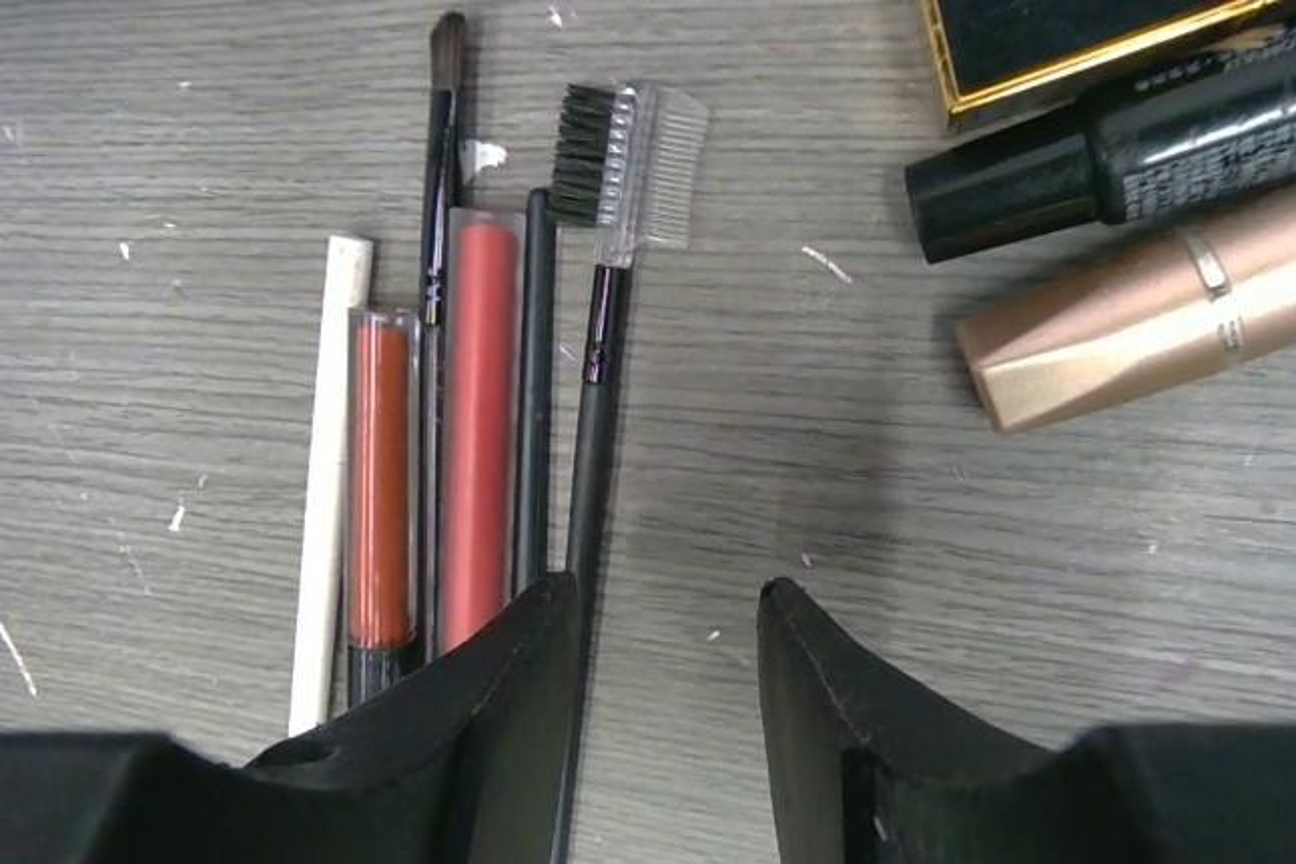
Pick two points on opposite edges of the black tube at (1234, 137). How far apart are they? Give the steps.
True size ~ 1.5 cm
Edge pixels: (1212, 72), (1251, 186)
Apparent size = sqrt((1251 - 1212)**2 + (186 - 72)**2) = 120 px
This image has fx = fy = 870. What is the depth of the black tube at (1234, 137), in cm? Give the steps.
Depth = focal length * true size / apparent size = 870 * 1.5 / 120 = 10.9 cm
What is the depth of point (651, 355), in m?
0.155
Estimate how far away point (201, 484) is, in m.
0.187
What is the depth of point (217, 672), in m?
0.199
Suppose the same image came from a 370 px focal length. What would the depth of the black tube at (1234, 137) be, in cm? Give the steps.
Depth = focal length * true size / apparent size = 370 * 1.5 / 120 = 4.6 cm
